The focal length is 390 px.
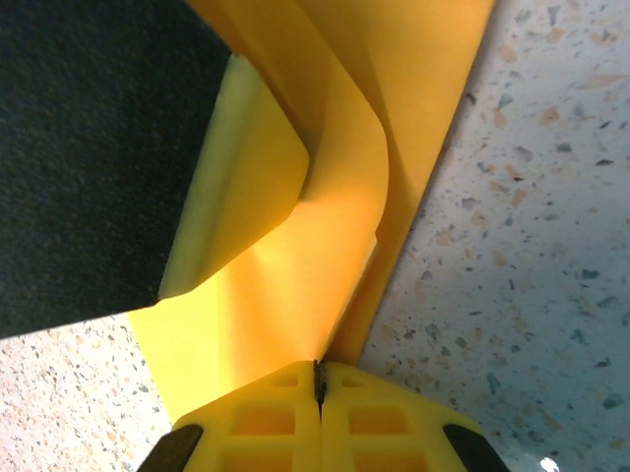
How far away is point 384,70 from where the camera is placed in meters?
0.074

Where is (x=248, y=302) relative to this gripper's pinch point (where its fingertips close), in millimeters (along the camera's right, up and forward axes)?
(-19, 19, 6)

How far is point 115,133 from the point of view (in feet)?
0.143

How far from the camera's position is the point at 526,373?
0.074m

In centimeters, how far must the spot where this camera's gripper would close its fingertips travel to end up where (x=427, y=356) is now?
2.7

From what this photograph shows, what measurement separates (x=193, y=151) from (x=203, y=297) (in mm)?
69

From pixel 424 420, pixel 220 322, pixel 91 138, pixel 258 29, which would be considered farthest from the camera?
pixel 220 322

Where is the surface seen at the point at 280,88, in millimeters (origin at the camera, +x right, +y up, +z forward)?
(-8, 33, 85)

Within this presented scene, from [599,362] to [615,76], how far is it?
4.9 cm

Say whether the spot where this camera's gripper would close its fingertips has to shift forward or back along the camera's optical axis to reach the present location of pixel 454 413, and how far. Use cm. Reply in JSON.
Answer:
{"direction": "back", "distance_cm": 2.7}

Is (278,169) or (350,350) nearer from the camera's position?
(278,169)

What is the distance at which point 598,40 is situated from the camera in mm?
61

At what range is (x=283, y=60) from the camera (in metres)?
0.084

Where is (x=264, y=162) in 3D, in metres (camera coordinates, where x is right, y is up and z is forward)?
(-0.008, 0.012, 0.061)

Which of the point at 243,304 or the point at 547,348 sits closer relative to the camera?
the point at 547,348

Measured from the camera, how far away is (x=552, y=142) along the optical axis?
66mm

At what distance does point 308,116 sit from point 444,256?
4.1 centimetres

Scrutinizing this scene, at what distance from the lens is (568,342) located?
2.75 inches

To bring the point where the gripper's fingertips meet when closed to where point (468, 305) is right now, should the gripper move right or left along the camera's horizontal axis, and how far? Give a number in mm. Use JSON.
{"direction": "right", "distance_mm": 29}

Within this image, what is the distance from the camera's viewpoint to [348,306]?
0.087m

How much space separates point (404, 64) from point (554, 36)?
25mm

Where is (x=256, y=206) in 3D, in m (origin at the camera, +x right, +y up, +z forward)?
(-0.010, 0.006, 0.065)

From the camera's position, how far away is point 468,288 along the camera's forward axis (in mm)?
76

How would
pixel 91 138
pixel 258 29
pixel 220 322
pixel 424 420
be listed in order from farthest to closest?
pixel 220 322 > pixel 258 29 > pixel 424 420 > pixel 91 138

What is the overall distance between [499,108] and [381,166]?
2.3cm

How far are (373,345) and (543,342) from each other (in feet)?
0.112
